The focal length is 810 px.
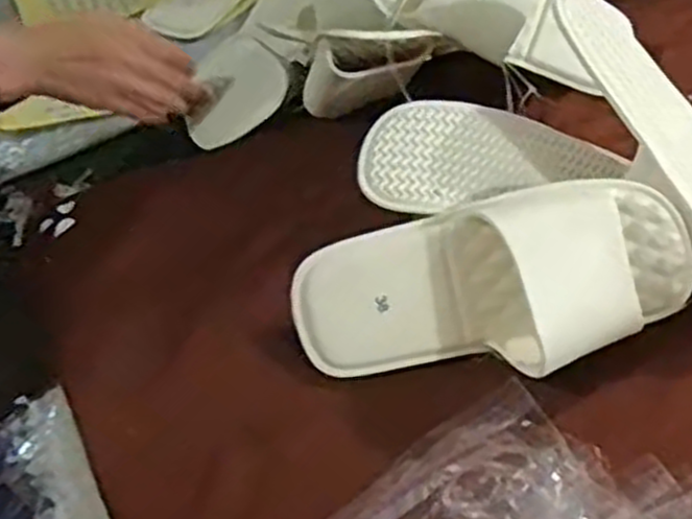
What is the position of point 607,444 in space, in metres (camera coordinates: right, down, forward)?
(0.159, 0.111, 0.492)

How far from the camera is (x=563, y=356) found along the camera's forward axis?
0.492 meters

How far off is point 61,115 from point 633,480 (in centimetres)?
60.6

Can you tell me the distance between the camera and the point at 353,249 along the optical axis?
507 mm

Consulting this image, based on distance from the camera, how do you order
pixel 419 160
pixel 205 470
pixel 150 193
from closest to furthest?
pixel 205 470 → pixel 419 160 → pixel 150 193

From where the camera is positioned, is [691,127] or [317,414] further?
[691,127]

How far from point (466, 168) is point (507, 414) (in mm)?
159

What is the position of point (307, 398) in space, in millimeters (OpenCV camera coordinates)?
(-21, 81, 498)

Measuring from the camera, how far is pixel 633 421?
50.1 cm

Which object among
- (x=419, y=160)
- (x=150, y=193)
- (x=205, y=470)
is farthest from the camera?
(x=150, y=193)

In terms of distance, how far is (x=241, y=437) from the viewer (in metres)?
0.487

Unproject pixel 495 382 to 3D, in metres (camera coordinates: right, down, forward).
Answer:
(0.093, 0.075, 0.504)

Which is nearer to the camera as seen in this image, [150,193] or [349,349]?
[349,349]

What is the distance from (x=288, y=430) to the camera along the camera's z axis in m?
0.488

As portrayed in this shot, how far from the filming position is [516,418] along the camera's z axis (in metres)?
0.486

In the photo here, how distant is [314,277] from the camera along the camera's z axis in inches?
19.94

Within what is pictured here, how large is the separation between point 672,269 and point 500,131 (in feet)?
0.484

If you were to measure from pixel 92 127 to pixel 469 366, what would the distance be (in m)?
0.467

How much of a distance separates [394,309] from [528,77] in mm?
238

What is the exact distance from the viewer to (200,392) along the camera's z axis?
0.497m

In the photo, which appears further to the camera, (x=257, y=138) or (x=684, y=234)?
(x=257, y=138)

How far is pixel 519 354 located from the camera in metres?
0.507

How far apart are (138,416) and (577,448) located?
0.256 metres
